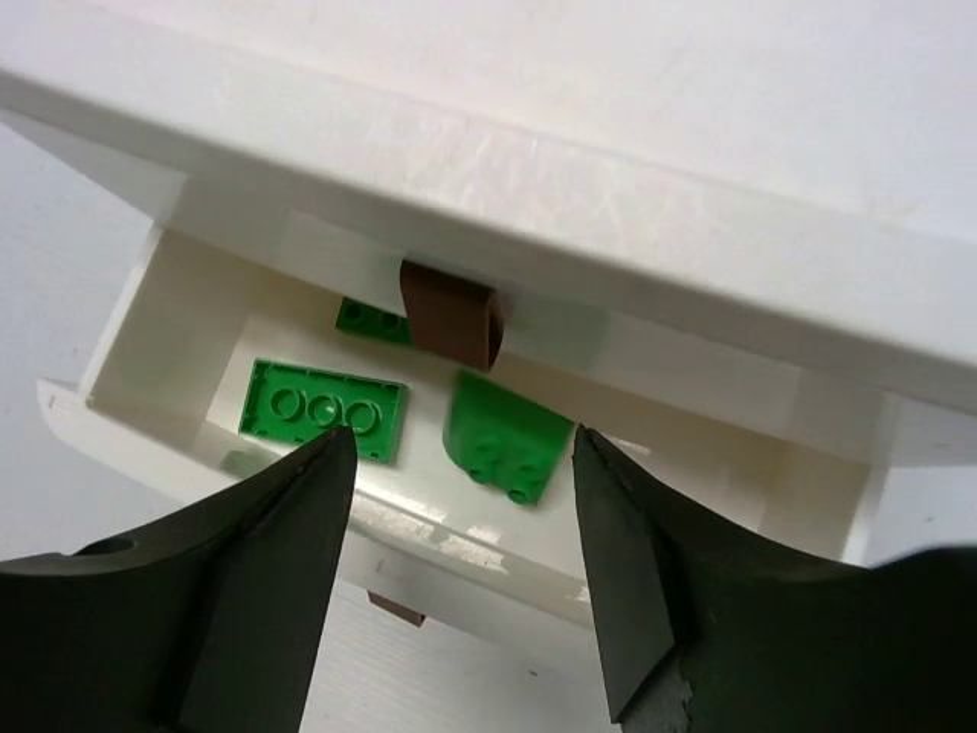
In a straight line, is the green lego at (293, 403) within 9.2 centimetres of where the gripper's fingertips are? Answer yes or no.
No.
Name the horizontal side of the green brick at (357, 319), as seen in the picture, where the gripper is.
Right.
